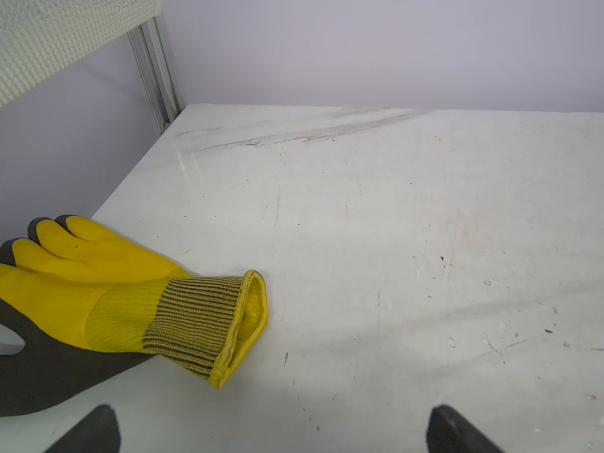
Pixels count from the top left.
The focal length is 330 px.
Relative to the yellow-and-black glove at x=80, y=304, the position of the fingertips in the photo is lower.
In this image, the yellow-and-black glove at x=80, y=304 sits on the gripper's left.
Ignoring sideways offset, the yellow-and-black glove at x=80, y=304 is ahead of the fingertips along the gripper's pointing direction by 10.1 centimeters.
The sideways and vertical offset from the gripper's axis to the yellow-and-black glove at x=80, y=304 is 12.4 centimeters to the left and 3.8 centimeters down.
